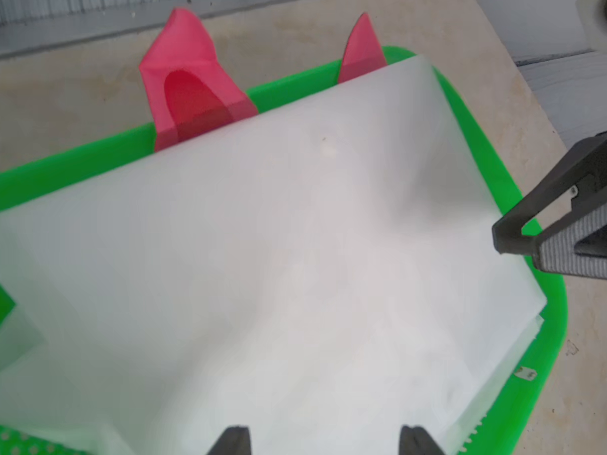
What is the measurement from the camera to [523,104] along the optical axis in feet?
1.790

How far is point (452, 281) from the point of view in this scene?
20.2 centimetres

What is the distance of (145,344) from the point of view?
127 mm

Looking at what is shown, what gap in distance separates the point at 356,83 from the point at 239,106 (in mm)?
66

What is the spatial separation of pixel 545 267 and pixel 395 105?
4.45 inches

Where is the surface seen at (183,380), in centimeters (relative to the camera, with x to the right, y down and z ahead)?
(-4.7, 5.6, 13.0)

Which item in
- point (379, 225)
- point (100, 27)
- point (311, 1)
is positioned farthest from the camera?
point (311, 1)

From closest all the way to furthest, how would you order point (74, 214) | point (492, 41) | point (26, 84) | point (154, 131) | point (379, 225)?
point (74, 214), point (154, 131), point (379, 225), point (26, 84), point (492, 41)

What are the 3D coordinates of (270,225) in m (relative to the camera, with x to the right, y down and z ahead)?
(-0.015, 0.000, 0.152)

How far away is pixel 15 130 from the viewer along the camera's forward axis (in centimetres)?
23.2

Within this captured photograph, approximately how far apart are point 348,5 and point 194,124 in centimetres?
35.9

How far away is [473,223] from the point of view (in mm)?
220

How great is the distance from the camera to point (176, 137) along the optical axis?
15.3 cm

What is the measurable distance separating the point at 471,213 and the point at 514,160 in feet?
1.110

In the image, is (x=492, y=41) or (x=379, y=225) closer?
(x=379, y=225)

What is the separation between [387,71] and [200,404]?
0.190m

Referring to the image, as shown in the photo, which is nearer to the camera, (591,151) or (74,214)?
(74,214)

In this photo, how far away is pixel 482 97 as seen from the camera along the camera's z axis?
19.59 inches

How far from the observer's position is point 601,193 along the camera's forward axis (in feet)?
0.441

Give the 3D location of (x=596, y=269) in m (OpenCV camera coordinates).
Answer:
(0.123, 0.017, 0.135)

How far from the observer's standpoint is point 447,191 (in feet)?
0.690

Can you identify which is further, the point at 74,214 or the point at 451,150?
the point at 451,150

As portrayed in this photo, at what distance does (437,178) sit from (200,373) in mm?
167
